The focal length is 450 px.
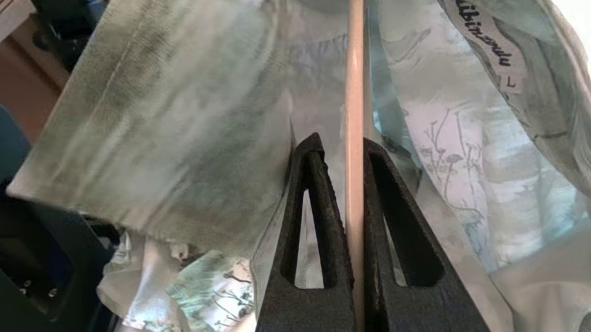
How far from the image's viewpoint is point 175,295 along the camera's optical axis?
0.381 m

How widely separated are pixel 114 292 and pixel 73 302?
39mm

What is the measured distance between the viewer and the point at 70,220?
445mm

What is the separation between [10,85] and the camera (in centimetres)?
166.2

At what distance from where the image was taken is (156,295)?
0.408 m

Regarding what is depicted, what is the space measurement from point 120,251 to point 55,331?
9.7cm

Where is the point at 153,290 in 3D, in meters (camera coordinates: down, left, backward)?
(0.115, 0.131, -0.411)

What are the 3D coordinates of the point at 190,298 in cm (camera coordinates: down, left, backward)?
(11.0, 8.7, -36.9)

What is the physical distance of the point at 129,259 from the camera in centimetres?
45.8

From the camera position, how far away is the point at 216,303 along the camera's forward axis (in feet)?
1.205

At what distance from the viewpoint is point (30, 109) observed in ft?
5.678

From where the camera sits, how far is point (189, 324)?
1.213 ft

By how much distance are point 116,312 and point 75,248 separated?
78 mm

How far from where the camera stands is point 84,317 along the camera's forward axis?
46.0 cm

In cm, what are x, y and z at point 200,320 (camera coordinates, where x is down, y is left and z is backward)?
(12.8, 7.9, -36.7)
